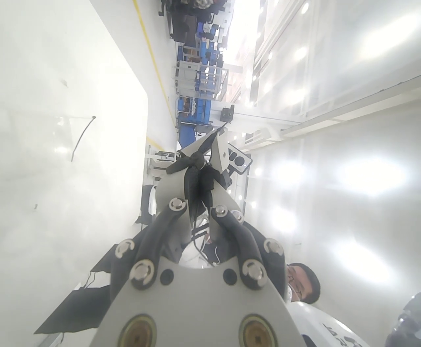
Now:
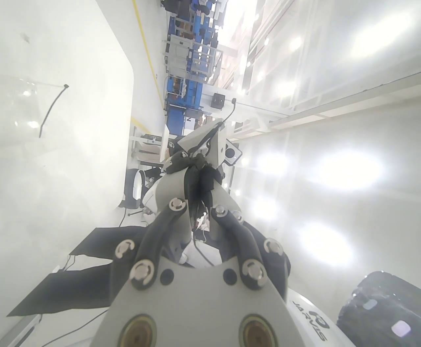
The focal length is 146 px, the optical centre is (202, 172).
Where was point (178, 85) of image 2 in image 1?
[188, 104]
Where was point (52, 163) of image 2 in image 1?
[80, 183]
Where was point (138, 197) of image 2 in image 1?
[153, 213]
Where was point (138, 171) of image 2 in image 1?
[153, 186]
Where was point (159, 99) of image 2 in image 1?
[170, 118]
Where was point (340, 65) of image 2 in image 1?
[350, 68]
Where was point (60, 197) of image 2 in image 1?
[85, 214]
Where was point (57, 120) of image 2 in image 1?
[85, 146]
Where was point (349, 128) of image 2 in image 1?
[369, 130]
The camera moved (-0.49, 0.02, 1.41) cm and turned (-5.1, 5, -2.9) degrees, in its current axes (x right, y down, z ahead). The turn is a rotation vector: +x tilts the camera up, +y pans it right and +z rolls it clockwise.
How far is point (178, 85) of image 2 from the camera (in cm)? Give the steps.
In image 1: (188, 104)
Lens distortion: small
With the camera's turn undone = (188, 104) rotated by (5.1, -5, 2.9) degrees = (178, 86)
Parallax in y = 86 - 85 = 1 px, too small to triangulate
Depth by eye: about 580.0 cm
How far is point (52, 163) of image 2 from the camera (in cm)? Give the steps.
In image 1: (80, 183)
Lens distortion: small
With the camera's turn undone = (80, 183) rotated by (5.1, -5, 2.9) degrees = (57, 163)
Parallax in x = 57 - 52 = 5 px, too small to triangulate
Depth by eye: about 27.7 cm
